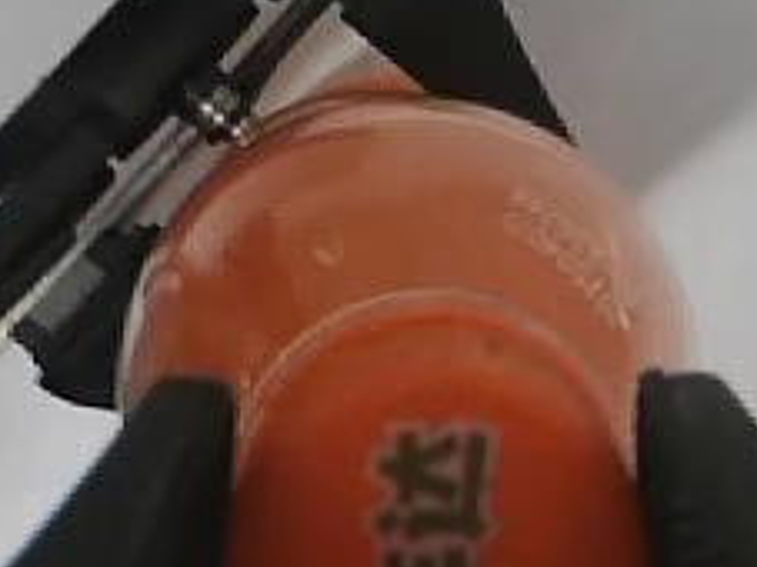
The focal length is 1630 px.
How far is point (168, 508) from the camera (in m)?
0.097
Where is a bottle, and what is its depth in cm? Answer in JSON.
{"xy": [475, 238], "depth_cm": 13.7}
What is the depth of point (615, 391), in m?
0.119
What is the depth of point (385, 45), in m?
0.259
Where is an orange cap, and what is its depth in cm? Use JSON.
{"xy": [438, 565], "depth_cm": 10.3}
